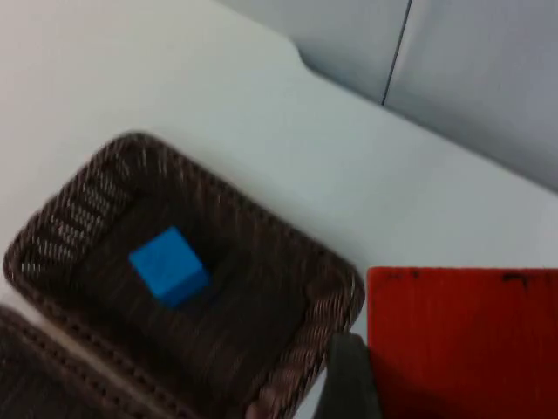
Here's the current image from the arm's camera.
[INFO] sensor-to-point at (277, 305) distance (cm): 50.9
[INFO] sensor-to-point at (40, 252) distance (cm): 49.4
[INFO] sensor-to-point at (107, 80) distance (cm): 62.8
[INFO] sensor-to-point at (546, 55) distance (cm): 46.2
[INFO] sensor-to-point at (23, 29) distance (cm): 66.0
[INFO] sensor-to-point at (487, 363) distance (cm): 9.6
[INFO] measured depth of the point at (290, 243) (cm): 48.4
